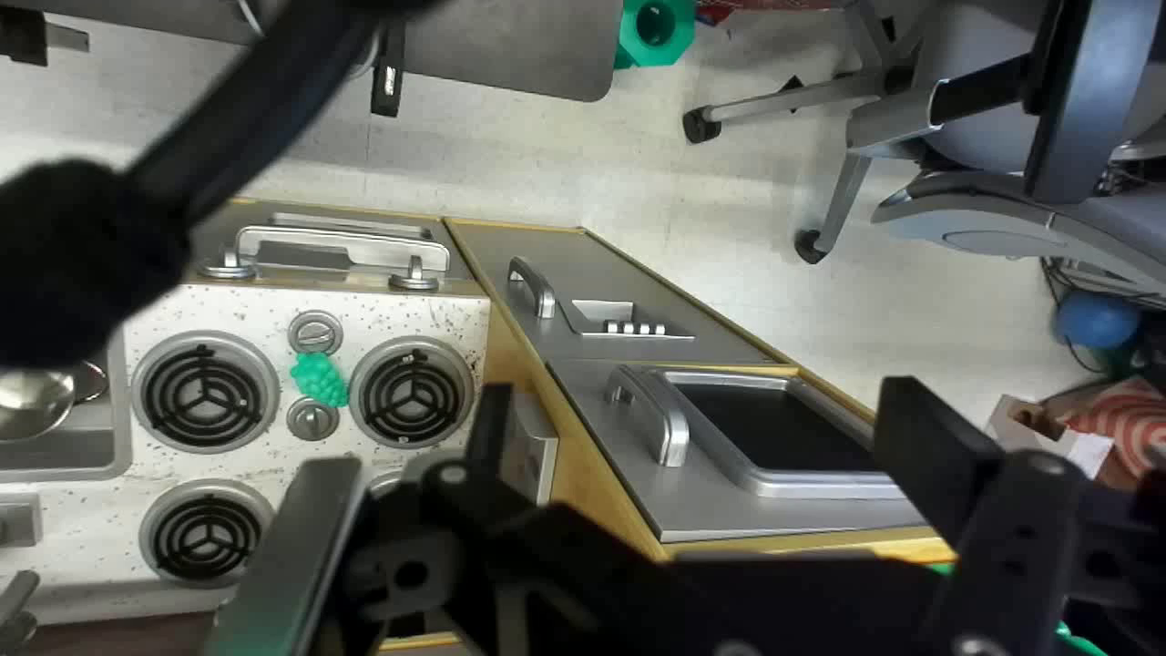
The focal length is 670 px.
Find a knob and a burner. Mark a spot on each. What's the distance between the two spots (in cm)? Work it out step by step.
Knob: at (313, 417), depth ~ 69.9 cm
Burner: at (204, 381), depth ~ 66.6 cm
Gap in the image plane ~ 10.4 cm
Depth gap = 69.9 - 66.6 = 3.3 cm
Straight-line distance = sqrt(gap in the image plane**2 + depth gap**2) = sqrt(10.4**2 + 3.3**2) = 10.9 cm
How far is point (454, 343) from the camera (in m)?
0.726
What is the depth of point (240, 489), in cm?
71.1
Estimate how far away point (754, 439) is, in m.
0.466
